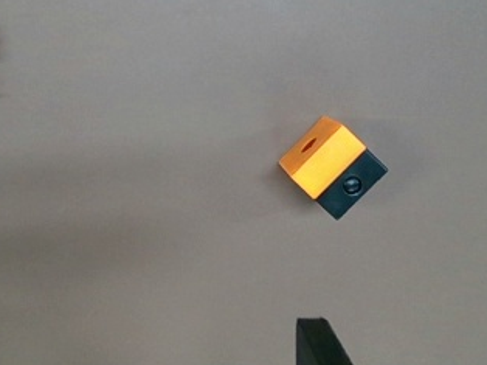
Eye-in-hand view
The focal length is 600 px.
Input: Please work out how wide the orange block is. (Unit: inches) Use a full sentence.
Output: The estimated width of the orange block is 2.8 inches.
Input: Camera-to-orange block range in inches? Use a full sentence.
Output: Along the camera's viewing axis, the orange block is 23.0 inches out.
